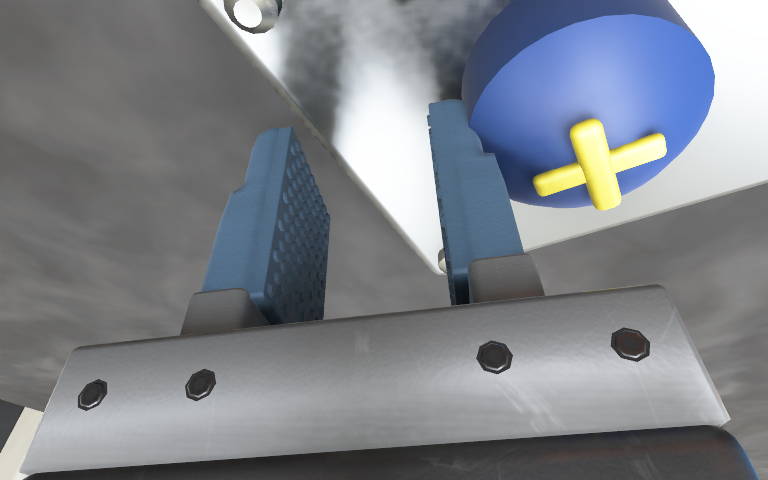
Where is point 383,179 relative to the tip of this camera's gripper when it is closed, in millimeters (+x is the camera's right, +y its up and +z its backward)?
(3, -1, -16)

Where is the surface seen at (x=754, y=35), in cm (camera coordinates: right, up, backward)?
(8.6, 4.8, -10.5)

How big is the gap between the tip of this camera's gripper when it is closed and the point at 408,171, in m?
0.017

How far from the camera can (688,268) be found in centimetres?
19.6

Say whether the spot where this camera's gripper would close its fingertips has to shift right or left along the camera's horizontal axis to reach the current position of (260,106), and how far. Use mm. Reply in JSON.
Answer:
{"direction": "left", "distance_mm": 35}

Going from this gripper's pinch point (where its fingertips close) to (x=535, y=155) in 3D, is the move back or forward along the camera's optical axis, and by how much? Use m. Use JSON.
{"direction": "back", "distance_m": 0.033}

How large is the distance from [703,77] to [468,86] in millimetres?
47

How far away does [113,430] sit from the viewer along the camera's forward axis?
65mm

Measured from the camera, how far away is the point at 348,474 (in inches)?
2.18

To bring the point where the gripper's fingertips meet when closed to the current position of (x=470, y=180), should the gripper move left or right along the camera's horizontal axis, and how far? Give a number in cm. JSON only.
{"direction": "right", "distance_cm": 2.1}

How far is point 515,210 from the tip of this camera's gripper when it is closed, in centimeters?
5.5

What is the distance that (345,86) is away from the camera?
0.119 meters

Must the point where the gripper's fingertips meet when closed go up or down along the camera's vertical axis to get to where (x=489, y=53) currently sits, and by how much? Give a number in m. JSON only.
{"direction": "up", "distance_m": 0.020}

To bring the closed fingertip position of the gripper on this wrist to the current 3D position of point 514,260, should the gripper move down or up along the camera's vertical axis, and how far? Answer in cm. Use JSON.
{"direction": "down", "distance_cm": 2.4}

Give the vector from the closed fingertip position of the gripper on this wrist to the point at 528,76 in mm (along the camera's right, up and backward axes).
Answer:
(32, 12, 40)

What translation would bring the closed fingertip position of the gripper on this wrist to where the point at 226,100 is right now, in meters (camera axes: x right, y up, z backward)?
(-0.045, 0.022, -0.009)

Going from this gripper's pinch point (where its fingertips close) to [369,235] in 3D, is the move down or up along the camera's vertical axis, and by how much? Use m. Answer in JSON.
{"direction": "down", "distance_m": 0.019}

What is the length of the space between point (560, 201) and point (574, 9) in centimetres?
4.2

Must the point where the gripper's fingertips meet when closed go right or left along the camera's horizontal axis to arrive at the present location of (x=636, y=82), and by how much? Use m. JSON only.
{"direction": "right", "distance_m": 0.051}

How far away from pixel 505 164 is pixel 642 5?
0.039m
